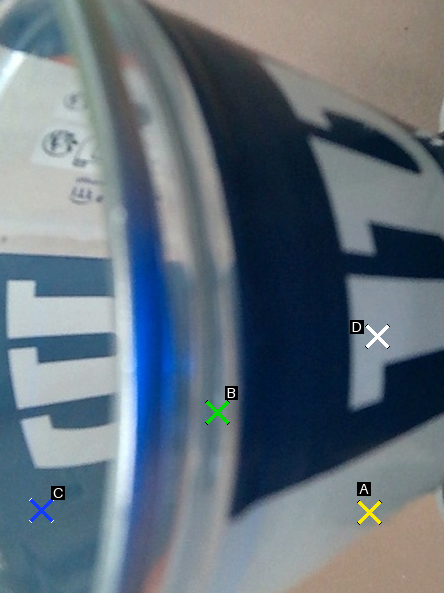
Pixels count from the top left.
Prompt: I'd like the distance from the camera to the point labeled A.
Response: 7.7 cm

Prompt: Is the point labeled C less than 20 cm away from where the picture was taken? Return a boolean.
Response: true

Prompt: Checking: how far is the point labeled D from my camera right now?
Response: 6.9 cm

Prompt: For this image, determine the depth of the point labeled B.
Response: 6.9 cm

